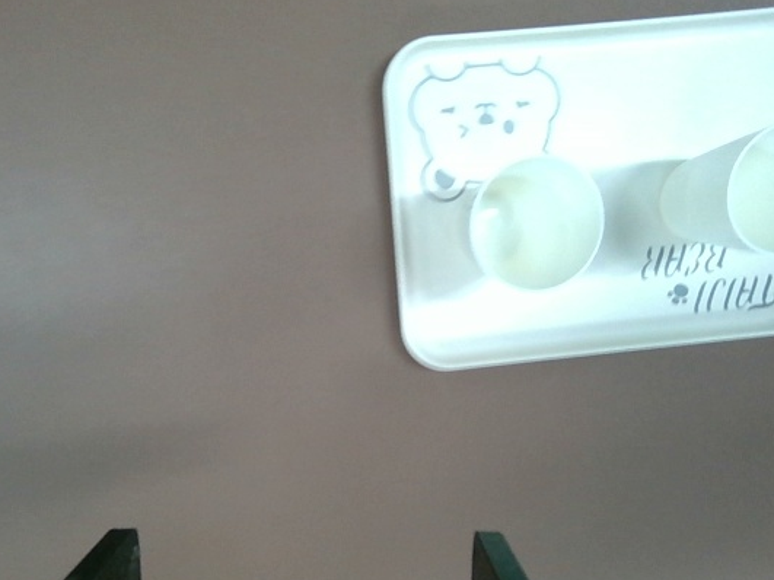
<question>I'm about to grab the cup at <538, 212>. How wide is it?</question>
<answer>The cup at <538, 212>: about 8.8 cm.</answer>
